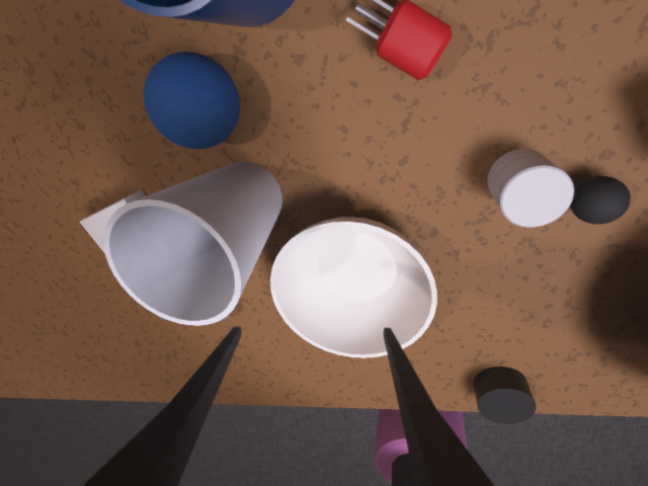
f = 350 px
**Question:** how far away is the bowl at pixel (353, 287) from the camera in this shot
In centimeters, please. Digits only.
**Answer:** 26.8

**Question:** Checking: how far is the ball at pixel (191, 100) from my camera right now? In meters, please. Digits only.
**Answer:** 0.178

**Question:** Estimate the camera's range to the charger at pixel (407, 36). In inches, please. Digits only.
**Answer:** 6.5

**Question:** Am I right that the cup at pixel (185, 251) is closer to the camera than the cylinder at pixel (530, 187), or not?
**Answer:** No

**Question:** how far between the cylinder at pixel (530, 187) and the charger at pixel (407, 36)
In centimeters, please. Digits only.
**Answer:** 9.6

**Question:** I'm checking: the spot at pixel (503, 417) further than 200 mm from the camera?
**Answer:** Yes

